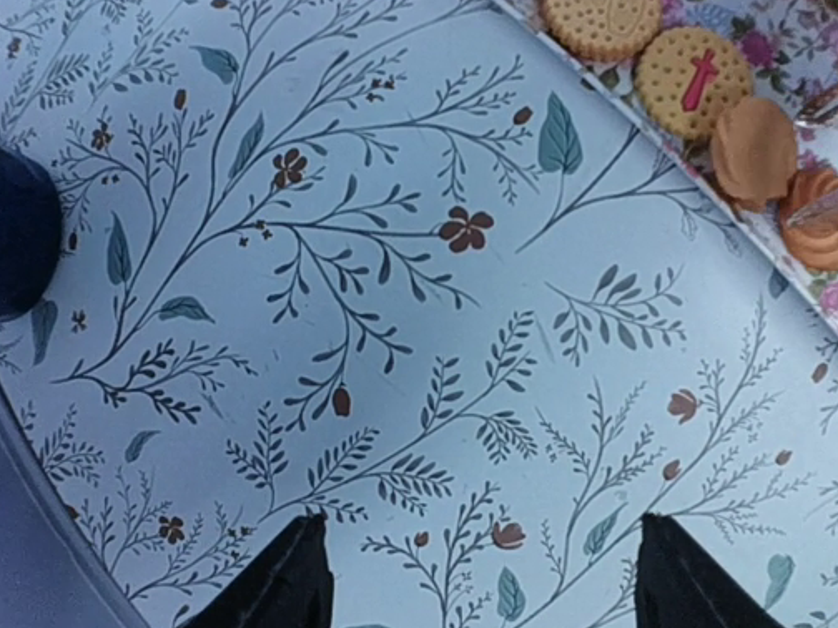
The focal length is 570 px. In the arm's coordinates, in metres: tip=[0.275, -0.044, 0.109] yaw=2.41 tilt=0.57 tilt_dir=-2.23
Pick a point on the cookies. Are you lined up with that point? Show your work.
Cookies: pixel (604, 5)
Where the gripper would land: (498, 436)
Error right in the image ≈ 0.043 m
Error up in the image ≈ 0.163 m
Image right, in the arm's axes = (cos(yaw), sin(yaw)) = (cos(2.41), sin(2.41)) = (-0.744, 0.668)
Image up, in the arm's axes = (-sin(yaw), cos(yaw)) = (-0.668, -0.744)
Move = error right * image right + error up * image up = 0.043 * (-0.744, 0.668) + 0.163 * (-0.668, -0.744) = (-0.141, -0.093) m
New position = tip + move = (0.275, -0.044) + (-0.141, -0.093) = (0.134, -0.137) m
Length of the move = sqrt((-0.141)^2 + (-0.093)^2) = 0.169 m
Lined up (within 0.02 m)? 0.169 >= 0.02, so no
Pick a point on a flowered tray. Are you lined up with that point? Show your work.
Flowered tray: pixel (768, 30)
Where the gripper would land: (498, 436)
Error right in the image ≈ 0.118 m
Error up in the image ≈ 0.162 m
Image right, in the arm's axes = (cos(yaw), sin(yaw)) = (cos(2.41), sin(2.41)) = (-0.744, 0.668)
Image up, in the arm's axes = (-sin(yaw), cos(yaw)) = (-0.668, -0.744)
Move = error right * image right + error up * image up = 0.118 * (-0.744, 0.668) + 0.162 * (-0.668, -0.744) = (-0.196, -0.042) m
New position = tip + move = (0.275, -0.044) + (-0.196, -0.042) = (0.079, -0.086) m
Length of the move = sqrt((-0.196)^2 + (-0.042)^2) = 0.200 m
Lined up (within 0.02 m)? 0.200 >= 0.02, so no
